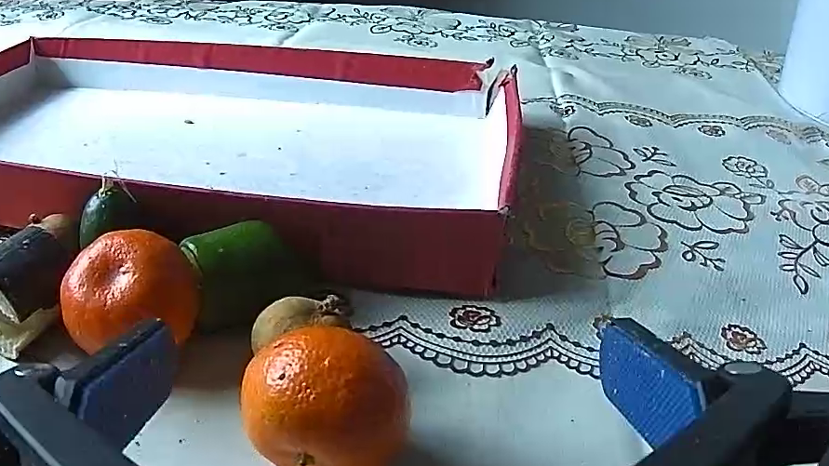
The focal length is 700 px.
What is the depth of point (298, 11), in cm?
63.5
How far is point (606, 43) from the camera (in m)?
0.61
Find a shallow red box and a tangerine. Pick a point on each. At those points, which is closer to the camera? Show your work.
Shallow red box: pixel (382, 164), depth ≈ 34.9 cm
Tangerine: pixel (326, 403), depth ≈ 15.4 cm
Compare the depths: 15.4 < 34.9
Closer to the camera: tangerine
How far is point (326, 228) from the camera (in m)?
0.24
